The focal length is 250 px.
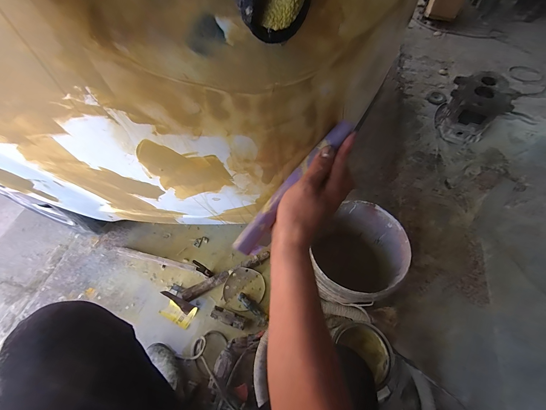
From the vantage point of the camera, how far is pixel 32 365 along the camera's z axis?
1.134 ft

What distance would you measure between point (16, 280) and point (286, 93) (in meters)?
1.221

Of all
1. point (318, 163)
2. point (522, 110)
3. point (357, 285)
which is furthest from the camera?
point (522, 110)

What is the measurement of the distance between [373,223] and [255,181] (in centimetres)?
53.4

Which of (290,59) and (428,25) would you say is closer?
(290,59)

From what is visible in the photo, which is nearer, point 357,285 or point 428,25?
point 357,285

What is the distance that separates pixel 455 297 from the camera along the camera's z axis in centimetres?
80.9

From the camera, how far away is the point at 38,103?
0.921ft

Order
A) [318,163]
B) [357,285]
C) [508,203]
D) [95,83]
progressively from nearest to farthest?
1. [95,83]
2. [318,163]
3. [357,285]
4. [508,203]

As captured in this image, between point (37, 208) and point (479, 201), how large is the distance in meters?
1.566

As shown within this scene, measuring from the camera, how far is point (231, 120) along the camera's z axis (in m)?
0.259

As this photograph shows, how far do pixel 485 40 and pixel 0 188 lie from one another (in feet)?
8.149

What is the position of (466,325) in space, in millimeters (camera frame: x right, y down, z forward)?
(601, 374, 773)

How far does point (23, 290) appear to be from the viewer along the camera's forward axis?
2.922 feet

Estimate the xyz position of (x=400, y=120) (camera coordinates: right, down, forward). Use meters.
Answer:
(0.635, -0.418, 1.234)

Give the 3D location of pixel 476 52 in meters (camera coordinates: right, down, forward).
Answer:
(1.248, -0.933, 1.522)

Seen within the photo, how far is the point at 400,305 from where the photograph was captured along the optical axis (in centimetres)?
80.9

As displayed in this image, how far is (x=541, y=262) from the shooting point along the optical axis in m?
0.842

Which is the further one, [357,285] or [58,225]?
[58,225]

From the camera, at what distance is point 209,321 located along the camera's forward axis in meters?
0.794

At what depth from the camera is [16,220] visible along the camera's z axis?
3.442 feet

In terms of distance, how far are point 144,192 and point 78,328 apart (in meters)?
0.236

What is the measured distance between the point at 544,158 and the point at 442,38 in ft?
3.388
